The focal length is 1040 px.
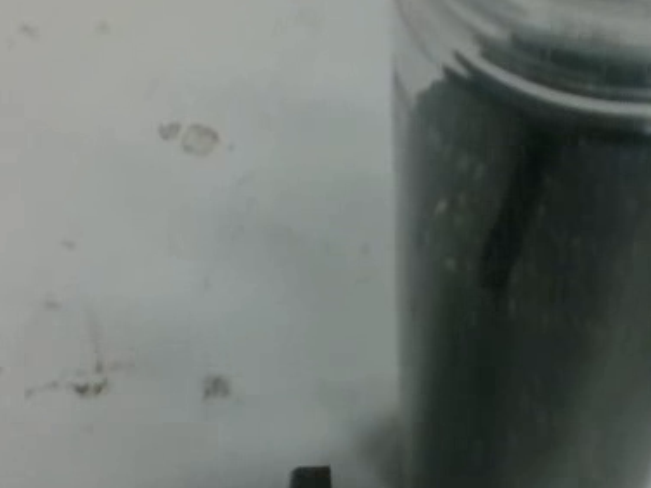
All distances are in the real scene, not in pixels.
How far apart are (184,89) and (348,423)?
149 millimetres

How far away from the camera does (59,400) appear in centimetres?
30.6

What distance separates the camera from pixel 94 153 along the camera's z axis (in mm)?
365

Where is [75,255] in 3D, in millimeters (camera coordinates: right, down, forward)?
(-79, 4, 339)

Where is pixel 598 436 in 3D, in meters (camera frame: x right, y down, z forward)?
(0.053, 0.038, 0.200)

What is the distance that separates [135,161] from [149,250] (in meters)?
0.04

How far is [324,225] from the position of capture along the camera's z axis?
33.9cm

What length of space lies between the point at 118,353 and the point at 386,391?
0.266 feet

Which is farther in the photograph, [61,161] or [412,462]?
[61,161]

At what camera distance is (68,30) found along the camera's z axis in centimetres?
40.3

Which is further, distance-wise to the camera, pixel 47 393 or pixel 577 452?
pixel 47 393

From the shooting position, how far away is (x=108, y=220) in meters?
0.35

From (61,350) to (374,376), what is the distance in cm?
9.4

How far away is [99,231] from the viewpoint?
344mm

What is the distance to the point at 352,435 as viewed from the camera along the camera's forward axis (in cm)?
29.0

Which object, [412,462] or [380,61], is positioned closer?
[412,462]

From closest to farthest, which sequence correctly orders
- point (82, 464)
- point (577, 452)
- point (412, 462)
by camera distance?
point (577, 452) → point (412, 462) → point (82, 464)

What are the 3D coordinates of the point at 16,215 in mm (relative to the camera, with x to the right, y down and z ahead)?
(-100, -9, 351)

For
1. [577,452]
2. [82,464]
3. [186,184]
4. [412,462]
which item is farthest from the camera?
[186,184]

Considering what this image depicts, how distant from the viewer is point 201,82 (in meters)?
0.38

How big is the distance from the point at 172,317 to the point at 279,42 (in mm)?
123

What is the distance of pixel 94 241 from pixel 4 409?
63 mm

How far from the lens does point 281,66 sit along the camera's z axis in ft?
1.26
